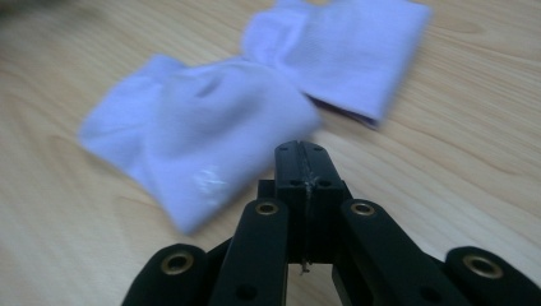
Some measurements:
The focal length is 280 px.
Q1. Let me know whether the cloth seen at column 188, row 125 exceeds 2 in in width. Reply YES or NO.
A1. YES.

